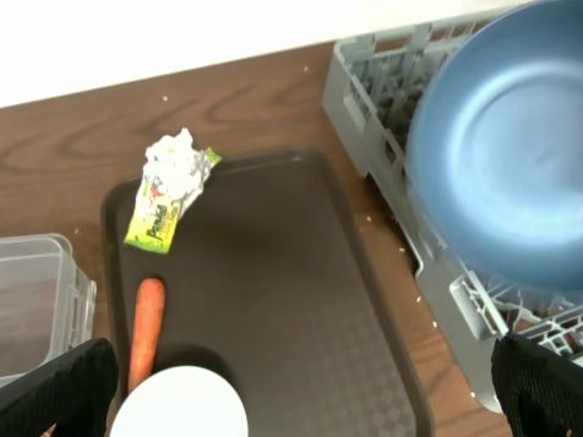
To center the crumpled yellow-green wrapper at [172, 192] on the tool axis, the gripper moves 16 centimeters left and 11 centimeters down.
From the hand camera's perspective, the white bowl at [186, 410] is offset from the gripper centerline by 26 centimeters down.
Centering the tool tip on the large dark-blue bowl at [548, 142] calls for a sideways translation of 18 centimeters right.
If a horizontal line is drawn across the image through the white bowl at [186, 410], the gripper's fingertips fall above it.
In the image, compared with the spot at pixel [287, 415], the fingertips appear higher.
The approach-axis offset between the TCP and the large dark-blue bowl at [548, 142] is 22 centimeters.
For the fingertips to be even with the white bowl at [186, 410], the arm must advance 19 centimeters.
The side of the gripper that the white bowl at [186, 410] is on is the left.
